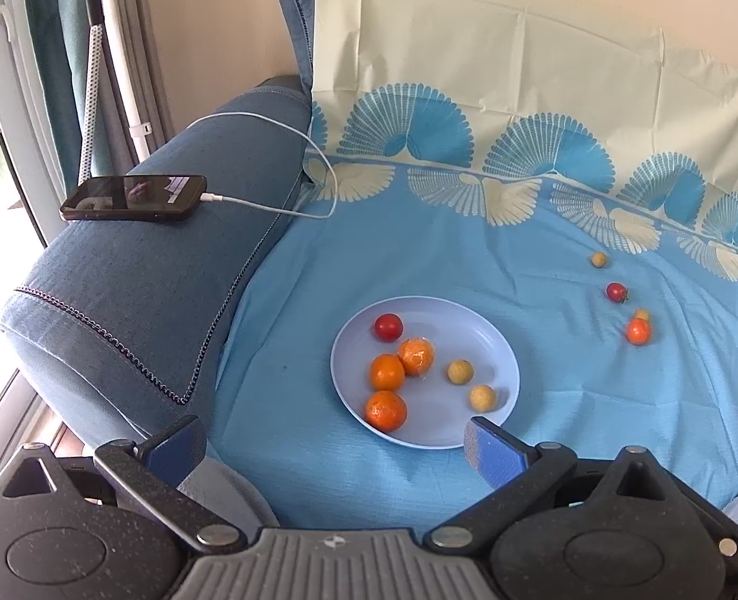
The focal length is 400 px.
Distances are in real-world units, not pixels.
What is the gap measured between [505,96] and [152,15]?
2.959 ft

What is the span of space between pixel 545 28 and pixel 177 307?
774 mm

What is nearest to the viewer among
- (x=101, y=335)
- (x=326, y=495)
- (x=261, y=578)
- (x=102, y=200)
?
(x=261, y=578)

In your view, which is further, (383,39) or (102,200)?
(383,39)

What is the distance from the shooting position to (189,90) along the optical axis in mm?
895

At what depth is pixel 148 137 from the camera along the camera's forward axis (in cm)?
74.5

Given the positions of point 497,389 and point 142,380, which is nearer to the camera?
point 142,380

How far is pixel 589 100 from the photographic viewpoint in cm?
62.8

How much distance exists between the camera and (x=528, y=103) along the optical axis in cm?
65.6

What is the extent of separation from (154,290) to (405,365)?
25.1 centimetres

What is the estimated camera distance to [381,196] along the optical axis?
0.691m

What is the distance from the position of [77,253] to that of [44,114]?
767mm

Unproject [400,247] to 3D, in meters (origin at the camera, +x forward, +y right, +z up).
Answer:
(0.578, 0.047, 0.077)

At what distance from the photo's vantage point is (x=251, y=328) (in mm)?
453

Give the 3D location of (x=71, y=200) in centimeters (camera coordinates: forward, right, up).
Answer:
(33.7, -32.3, 11.7)

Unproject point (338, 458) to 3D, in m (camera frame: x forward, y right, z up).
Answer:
(0.341, -0.027, -0.144)

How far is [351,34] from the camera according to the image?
0.620 m

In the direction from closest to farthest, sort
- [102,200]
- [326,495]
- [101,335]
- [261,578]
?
[261,578], [101,335], [326,495], [102,200]

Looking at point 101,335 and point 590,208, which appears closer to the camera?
point 101,335

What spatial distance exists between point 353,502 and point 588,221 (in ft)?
2.094

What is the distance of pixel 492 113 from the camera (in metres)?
0.678

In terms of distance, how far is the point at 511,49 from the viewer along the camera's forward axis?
60.7 cm

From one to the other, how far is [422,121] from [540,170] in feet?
0.813
